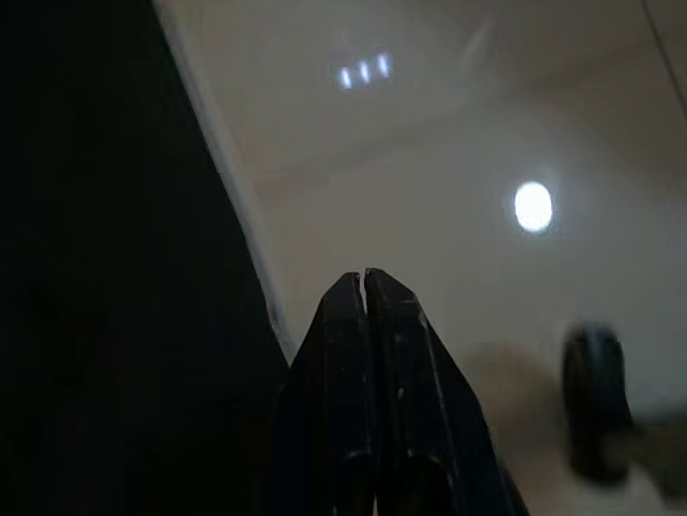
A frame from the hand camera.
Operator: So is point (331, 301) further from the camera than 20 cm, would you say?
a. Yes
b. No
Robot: b. No
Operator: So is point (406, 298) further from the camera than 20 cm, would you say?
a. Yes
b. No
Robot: b. No
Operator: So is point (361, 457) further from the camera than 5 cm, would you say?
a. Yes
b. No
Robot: a. Yes
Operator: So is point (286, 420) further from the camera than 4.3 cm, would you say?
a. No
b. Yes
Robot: b. Yes
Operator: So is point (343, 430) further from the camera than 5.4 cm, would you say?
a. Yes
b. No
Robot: a. Yes
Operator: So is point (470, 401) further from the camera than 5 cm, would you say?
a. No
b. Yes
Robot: b. Yes
